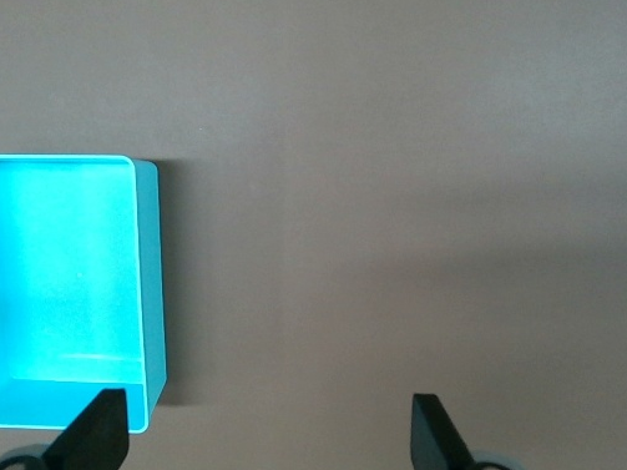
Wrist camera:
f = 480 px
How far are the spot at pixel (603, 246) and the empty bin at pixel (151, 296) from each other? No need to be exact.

Approximately 56 cm

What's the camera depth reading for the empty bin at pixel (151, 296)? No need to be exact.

Approximately 58 cm

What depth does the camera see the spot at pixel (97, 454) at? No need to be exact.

Approximately 13 cm

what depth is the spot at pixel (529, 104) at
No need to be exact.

Approximately 58 cm

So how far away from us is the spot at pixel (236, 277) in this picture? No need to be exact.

Approximately 62 cm

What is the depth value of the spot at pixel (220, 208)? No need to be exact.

Approximately 61 cm

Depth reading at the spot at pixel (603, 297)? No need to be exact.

Approximately 62 cm

